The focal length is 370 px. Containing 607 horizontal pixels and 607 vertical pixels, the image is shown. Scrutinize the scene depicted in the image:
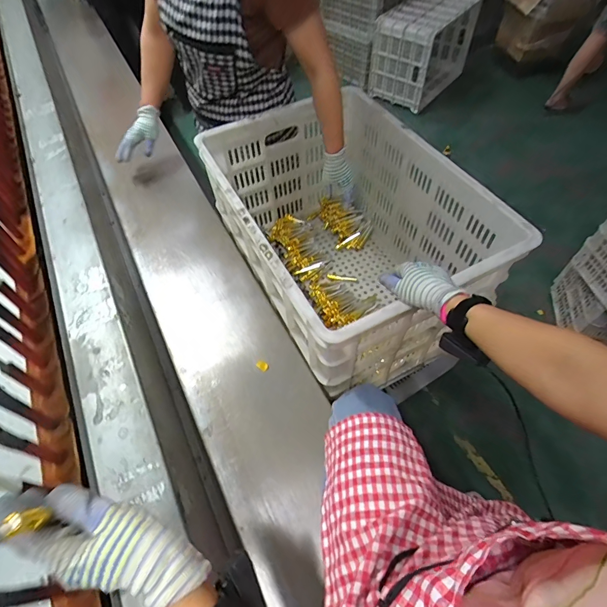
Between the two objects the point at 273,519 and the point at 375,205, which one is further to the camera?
the point at 375,205

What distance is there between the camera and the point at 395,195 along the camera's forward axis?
989 millimetres

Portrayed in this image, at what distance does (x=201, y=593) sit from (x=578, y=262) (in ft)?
4.69

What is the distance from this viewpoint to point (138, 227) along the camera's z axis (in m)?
1.01

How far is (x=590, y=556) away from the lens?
0.863 feet

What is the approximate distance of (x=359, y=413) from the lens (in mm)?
649

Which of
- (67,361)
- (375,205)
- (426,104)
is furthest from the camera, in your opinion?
(426,104)

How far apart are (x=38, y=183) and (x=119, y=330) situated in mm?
477

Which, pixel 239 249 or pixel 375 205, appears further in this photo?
pixel 375 205

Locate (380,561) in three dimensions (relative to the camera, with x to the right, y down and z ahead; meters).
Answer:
(0.098, 0.329, 0.477)

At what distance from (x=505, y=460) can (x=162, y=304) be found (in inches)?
49.01

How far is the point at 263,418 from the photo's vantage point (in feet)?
2.37

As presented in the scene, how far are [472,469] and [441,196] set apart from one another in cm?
93.8

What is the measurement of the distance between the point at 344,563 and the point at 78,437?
0.41 metres

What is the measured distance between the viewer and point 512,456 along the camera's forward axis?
1290mm

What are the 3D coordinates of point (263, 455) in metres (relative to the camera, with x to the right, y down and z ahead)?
(-0.074, 0.280, 0.686)

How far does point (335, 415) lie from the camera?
68.5cm

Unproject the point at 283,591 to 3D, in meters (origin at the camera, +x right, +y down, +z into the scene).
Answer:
(-0.030, 0.444, 0.575)

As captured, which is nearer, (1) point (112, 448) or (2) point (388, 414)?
(1) point (112, 448)

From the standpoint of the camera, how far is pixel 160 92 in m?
1.05

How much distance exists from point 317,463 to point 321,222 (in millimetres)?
792

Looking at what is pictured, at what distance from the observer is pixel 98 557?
0.995 feet

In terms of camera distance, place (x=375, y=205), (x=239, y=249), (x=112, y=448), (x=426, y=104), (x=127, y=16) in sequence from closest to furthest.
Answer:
(x=112, y=448) → (x=239, y=249) → (x=375, y=205) → (x=127, y=16) → (x=426, y=104)
